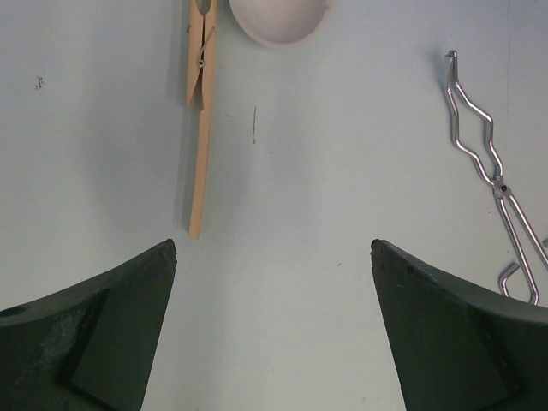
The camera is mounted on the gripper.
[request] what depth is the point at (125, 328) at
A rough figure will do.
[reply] 10 centimetres.
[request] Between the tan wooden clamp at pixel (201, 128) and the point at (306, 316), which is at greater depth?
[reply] The point at (306, 316).
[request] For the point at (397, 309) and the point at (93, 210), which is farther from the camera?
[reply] The point at (93, 210).
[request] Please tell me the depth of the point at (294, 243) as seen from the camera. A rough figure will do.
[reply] 25 centimetres.
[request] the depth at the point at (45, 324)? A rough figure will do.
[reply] 7 centimetres.
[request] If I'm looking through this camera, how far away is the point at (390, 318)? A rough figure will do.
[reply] 12 centimetres.
